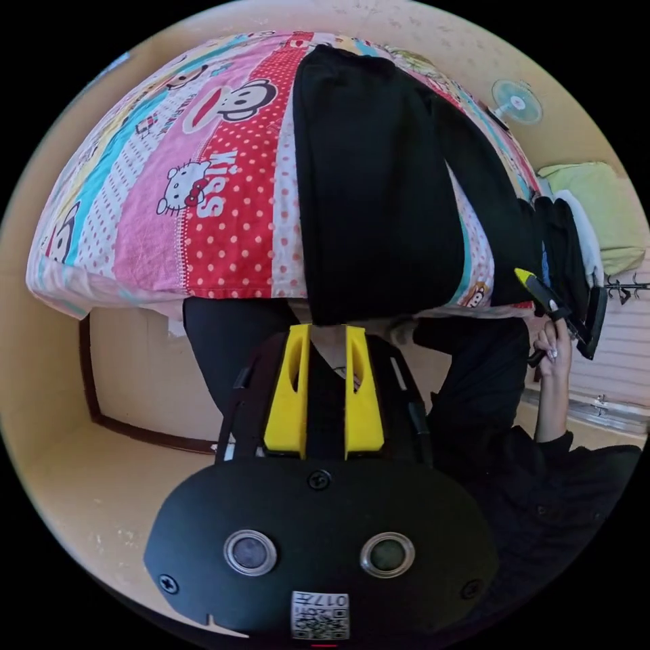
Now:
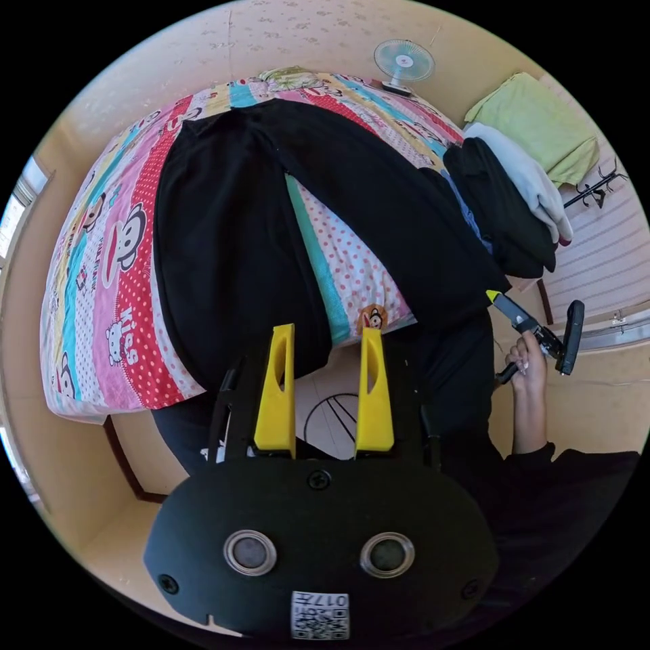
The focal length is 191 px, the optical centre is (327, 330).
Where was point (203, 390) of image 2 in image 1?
[304, 294]
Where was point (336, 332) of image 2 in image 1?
[458, 289]
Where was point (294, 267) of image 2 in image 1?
[449, 215]
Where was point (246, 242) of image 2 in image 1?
[413, 169]
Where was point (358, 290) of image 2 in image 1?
[481, 264]
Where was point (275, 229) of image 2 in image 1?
[436, 176]
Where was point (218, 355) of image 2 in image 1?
[359, 254]
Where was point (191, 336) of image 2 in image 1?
[336, 217]
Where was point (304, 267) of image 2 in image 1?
[457, 220]
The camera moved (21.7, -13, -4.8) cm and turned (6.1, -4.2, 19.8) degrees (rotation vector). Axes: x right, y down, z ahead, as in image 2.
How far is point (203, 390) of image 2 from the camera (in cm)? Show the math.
In image 1: (304, 294)
Lens distortion: too large to triangulate
Depth by eye ≈ 31.3 cm
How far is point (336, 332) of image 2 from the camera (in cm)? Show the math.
In image 1: (458, 289)
Lens distortion: too large to triangulate
Depth by eye ≈ 34.5 cm
